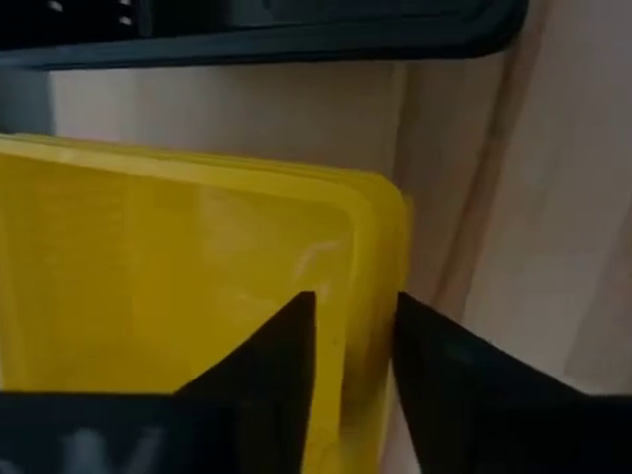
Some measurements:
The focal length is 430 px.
Along the viewing direction, how far away is pixel x=466, y=225? -> 6.6 inches.
Could you tell me how far apart pixel x=362, y=117 and pixel x=557, y=352 really are? -> 4.8 inches.
From where the camera sits, does pixel x=486, y=219 lie nearer than pixel x=273, y=358? -> No.
Am I right that pixel x=362, y=117 is closer to the camera than pixel x=524, y=194, or not? -> No.
How far is pixel x=466, y=225 located from pixel x=486, y=219? -> 0.3 inches.
Please determine how far apart pixel x=541, y=140 and pixel x=273, y=358 are. -> 5.1 inches.
Estimate the distance between the camera and pixel x=557, y=352. -> 6.3 inches.
What's the range from the camera to pixel x=541, y=140? -> 5.9 inches.
